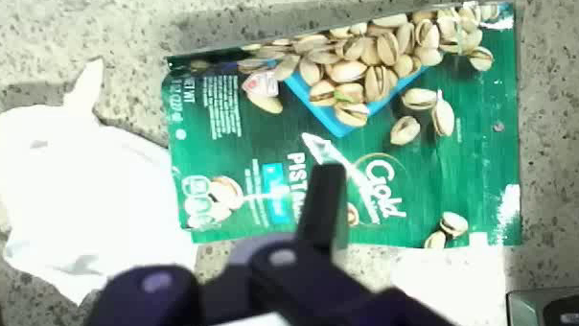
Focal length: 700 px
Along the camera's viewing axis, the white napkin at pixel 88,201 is 0.476 m out.
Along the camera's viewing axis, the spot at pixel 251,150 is 0.389 m out.
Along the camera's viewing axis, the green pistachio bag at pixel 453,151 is 0.399 m out.
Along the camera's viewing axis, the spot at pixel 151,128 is 0.455 m out.
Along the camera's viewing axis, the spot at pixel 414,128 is 0.394 m out.
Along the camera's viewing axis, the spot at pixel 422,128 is 0.395 m out.
